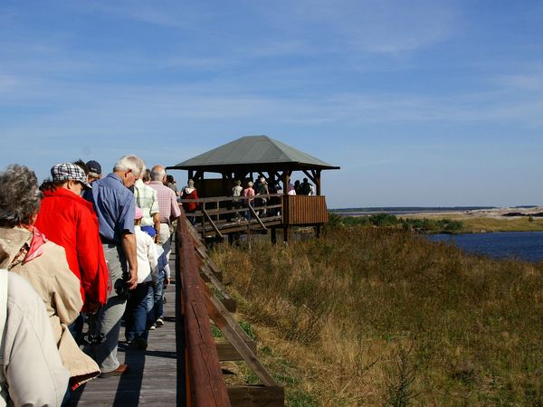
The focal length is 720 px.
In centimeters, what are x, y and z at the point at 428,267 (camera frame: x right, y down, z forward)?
(439, 178, 2006)

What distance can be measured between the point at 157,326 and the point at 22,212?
17.3ft

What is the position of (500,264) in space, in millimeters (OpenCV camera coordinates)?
(6794, 1809, 21266)

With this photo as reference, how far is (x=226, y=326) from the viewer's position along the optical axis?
5.61m

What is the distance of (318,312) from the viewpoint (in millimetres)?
12484

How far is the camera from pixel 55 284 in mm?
3414

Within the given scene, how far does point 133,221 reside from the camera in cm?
563

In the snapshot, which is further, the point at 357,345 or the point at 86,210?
the point at 357,345

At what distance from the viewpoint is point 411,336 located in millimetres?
12617

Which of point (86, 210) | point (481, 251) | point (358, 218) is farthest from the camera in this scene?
point (358, 218)

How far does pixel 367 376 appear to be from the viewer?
30.0 feet

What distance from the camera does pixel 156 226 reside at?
26.3ft

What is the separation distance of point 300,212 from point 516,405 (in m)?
17.1

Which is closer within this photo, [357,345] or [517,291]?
[357,345]

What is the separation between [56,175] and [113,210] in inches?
38.2

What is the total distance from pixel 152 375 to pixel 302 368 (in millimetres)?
2876

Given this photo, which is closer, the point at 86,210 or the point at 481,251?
the point at 86,210

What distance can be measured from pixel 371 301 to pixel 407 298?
128cm

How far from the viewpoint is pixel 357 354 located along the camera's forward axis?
1021cm

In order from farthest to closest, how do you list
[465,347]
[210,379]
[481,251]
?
[481,251] → [465,347] → [210,379]

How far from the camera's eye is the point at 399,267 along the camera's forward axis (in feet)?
66.3

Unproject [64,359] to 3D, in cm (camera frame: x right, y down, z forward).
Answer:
(-97, 73, 337)

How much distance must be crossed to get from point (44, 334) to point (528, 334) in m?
11.8
